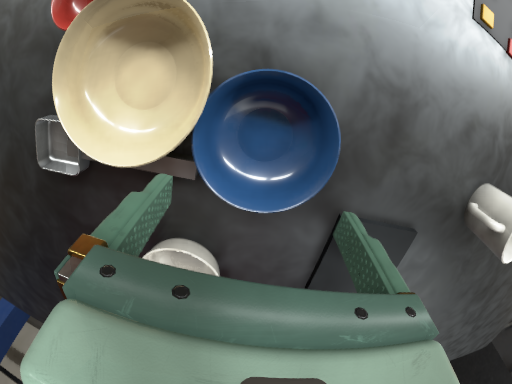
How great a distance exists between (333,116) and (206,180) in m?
0.111

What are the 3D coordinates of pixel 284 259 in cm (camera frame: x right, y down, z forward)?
(3.5, 8.3, 28.9)

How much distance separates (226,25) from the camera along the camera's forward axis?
0.594ft

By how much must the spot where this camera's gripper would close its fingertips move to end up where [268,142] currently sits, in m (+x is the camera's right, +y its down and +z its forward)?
(0.010, -0.056, 0.069)

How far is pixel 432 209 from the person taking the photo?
10.31 inches

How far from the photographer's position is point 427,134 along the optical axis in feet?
0.725

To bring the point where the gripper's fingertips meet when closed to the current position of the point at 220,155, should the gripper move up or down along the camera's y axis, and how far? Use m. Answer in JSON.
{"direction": "up", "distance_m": 0.043}

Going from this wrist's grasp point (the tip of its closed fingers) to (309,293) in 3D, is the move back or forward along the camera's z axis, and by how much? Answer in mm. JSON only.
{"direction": "back", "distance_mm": 88}

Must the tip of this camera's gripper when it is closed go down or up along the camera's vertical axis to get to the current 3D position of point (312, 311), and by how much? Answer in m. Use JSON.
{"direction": "down", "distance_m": 0.022}

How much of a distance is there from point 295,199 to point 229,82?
0.359ft

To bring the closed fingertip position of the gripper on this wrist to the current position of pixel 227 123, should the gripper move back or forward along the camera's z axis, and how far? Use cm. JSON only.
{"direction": "forward", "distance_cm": 5.6}

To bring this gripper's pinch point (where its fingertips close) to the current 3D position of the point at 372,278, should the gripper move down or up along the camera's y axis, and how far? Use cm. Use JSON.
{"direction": "down", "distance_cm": 3.2}

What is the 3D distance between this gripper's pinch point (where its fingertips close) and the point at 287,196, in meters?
0.066

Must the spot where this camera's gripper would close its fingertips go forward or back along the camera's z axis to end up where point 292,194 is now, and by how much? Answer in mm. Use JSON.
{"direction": "forward", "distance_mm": 59}

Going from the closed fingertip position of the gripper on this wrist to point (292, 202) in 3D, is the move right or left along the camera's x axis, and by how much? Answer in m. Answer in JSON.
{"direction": "right", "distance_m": 0.030}

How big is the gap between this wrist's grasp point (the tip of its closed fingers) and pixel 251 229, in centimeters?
12.2

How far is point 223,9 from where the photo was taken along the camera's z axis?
0.571 feet

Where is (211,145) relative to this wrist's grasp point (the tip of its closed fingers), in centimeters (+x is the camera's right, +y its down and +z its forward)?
(-4.0, -5.0, 5.4)

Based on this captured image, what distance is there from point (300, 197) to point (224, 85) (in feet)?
0.360

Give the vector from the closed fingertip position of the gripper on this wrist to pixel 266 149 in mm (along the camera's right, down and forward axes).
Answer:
(9, -49, 72)
